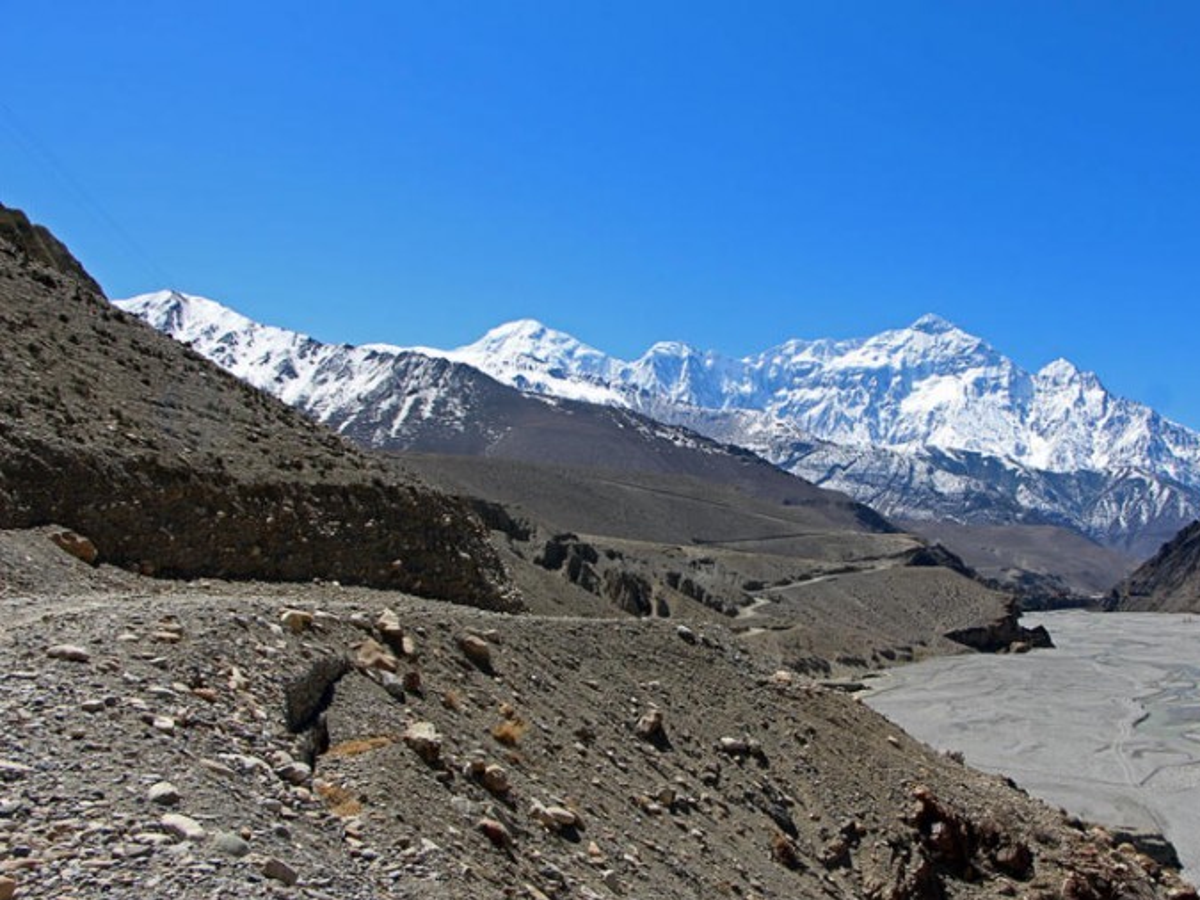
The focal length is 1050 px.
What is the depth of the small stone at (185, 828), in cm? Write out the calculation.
Edges: (161, 816), (203, 837)
Real size: about 31.9 cm
Size in the image = sqrt((203 - 161)^2 + (837 - 816)^2) = 47 px
Distance from the camera = focal length * real size / size in the image = 1050 * 31.9 / 47 = 712.7 cm
